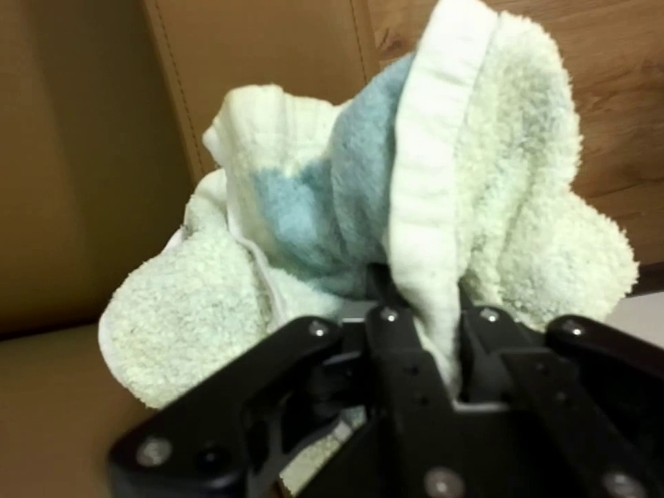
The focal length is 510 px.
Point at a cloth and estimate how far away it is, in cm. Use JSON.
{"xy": [410, 178], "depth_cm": 13.2}
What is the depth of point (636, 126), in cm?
88.9
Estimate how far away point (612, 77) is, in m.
0.87
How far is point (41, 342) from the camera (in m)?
0.60
